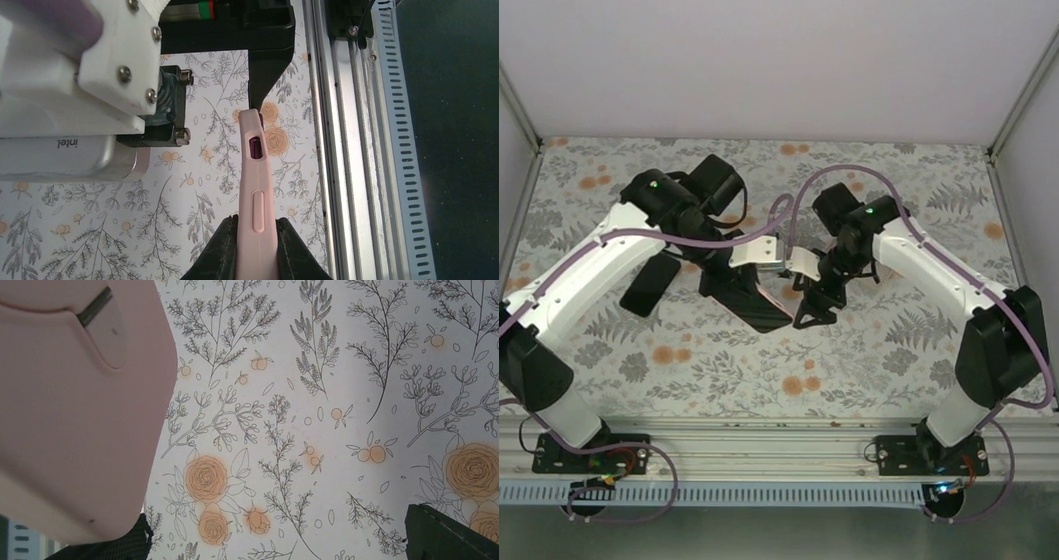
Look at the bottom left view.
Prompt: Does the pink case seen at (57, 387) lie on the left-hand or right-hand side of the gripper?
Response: left

